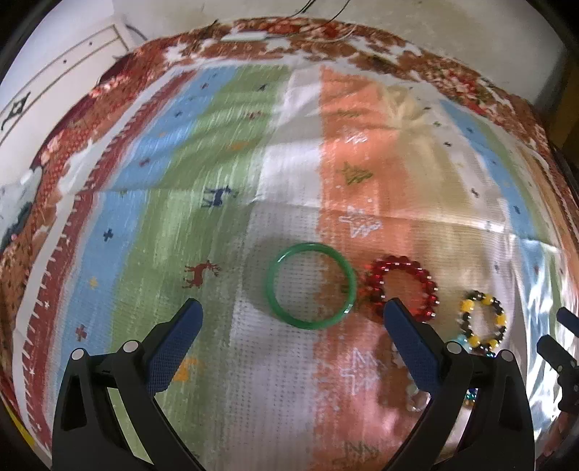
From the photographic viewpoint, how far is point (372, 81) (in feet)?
1.237

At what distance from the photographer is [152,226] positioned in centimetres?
19.3

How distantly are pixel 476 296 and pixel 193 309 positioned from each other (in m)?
0.257

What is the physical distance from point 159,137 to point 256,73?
0.247 metres

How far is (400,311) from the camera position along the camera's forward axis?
3.63 inches

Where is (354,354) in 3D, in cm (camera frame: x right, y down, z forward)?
(4.7, 9.0, 15.3)

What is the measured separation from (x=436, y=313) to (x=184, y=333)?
203 mm

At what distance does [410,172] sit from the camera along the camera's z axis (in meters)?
0.249

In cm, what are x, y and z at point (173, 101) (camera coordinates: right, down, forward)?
(-22.4, -25.6, 31.3)

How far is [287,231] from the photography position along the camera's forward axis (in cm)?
19.9

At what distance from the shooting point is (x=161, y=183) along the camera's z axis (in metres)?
0.218

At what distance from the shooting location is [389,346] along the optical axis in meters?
0.157

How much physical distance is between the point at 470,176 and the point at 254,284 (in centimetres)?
34.6

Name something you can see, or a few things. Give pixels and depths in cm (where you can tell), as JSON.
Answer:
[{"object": "striped bedspread", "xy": [224, 152], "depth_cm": 24.2}, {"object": "red bead bracelet", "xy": [402, 286]}, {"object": "green bangle", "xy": [311, 285]}]

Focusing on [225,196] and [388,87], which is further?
[388,87]

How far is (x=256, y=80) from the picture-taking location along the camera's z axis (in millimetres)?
345

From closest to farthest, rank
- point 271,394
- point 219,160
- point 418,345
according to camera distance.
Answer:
point 418,345
point 271,394
point 219,160

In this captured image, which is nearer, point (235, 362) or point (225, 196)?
point (235, 362)
